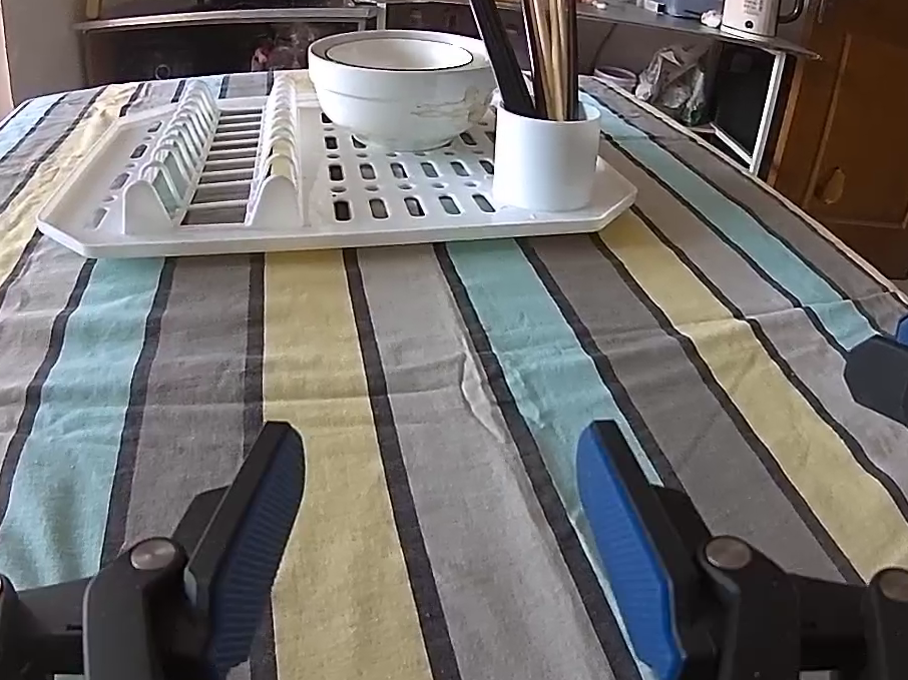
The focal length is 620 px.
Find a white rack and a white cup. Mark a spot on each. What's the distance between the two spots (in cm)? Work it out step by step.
White rack: pixel (201, 173), depth ≈ 40.3 cm
White cup: pixel (541, 159), depth ≈ 35.8 cm
Offset in the image plane ≈ 22.7 cm
Depth offset = 40.3 - 35.8 = 4.5 cm
Total distance = sqrt(offset in the image plane^2 + depth offset^2) = sqrt(22.7^2 + 4.5^2) = 23.1 cm
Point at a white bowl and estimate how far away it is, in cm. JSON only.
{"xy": [408, 91], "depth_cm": 40.0}
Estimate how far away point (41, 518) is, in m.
0.170
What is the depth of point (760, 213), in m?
0.431
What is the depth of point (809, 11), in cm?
126.7
